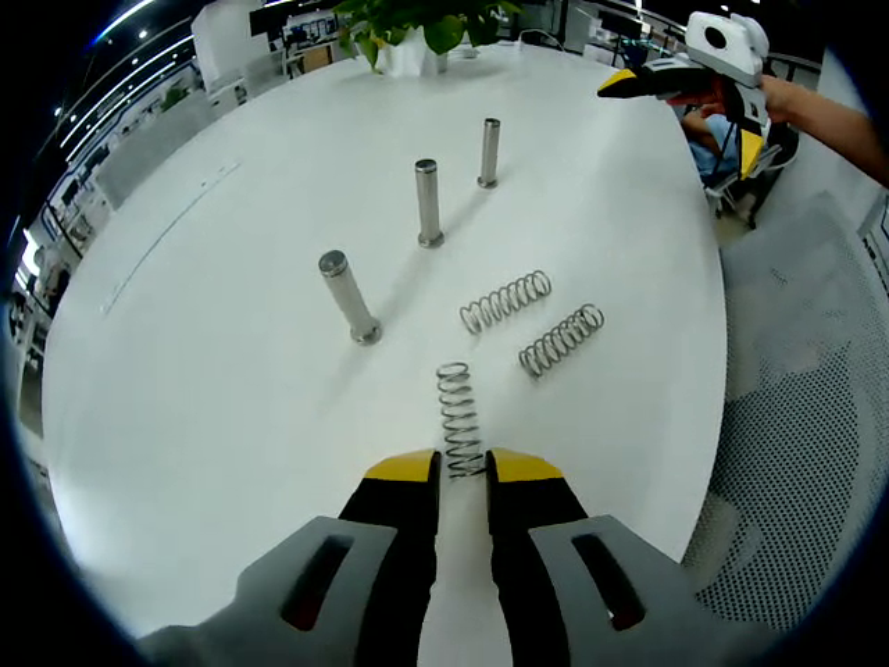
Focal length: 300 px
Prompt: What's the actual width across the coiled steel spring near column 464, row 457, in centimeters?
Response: About 1.6 cm.

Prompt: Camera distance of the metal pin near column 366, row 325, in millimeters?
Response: About 143 mm.

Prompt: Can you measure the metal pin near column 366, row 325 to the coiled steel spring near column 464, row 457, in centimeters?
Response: Straight line: 7.9 cm.

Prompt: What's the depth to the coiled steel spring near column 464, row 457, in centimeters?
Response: 12.3 cm, roughly.

